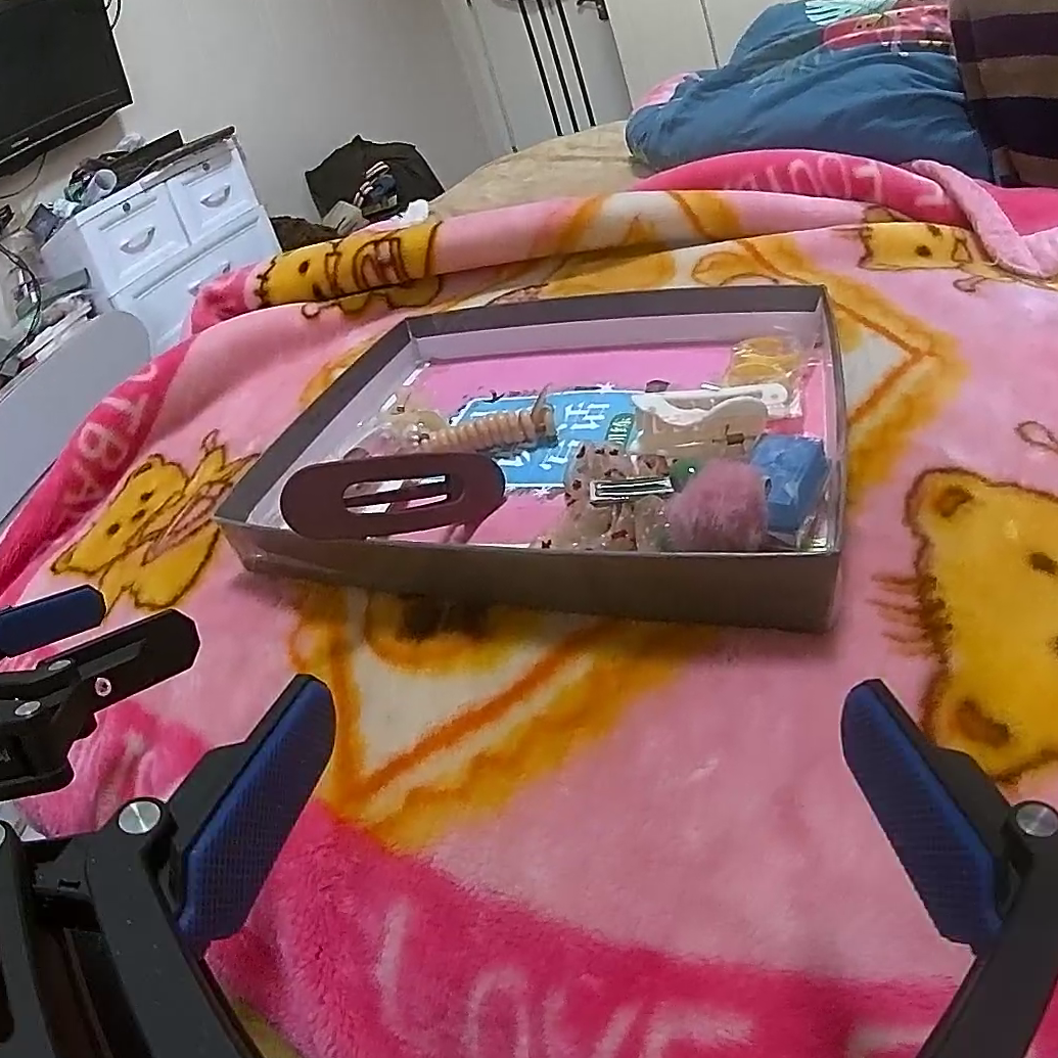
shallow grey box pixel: [553, 583]
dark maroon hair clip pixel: [389, 499]
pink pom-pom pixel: [722, 504]
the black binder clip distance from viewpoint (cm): not in the image
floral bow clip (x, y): [625, 494]
